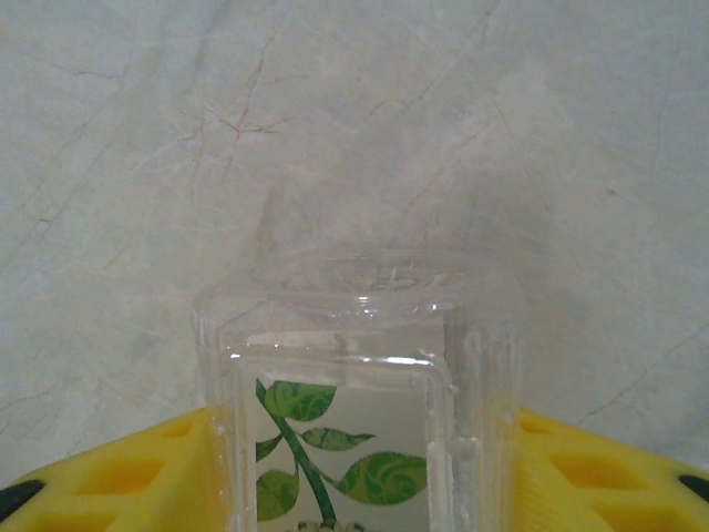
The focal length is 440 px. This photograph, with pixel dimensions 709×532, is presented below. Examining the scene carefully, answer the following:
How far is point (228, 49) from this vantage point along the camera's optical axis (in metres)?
0.131

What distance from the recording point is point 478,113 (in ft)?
0.371

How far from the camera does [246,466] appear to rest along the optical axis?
8.0cm

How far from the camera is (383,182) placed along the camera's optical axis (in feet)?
0.402

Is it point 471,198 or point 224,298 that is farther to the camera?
point 224,298

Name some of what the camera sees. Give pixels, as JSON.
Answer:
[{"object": "clear leaf-labelled bottle", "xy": [352, 432]}]

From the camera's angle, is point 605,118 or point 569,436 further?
point 605,118

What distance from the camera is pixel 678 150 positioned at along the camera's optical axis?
0.101m

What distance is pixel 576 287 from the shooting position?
0.111 m

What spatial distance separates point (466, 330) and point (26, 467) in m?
0.191

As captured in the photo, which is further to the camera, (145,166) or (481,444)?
(145,166)

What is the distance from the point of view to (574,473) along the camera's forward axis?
7.0 cm

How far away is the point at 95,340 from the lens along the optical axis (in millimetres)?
161

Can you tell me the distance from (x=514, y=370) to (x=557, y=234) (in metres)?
0.038

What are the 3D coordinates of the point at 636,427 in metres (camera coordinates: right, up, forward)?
(0.074, -0.041, 0.111)

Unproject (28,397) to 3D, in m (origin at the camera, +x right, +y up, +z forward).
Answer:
(-0.131, -0.053, 0.176)

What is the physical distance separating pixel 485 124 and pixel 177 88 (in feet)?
0.314

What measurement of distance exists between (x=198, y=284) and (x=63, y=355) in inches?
2.78
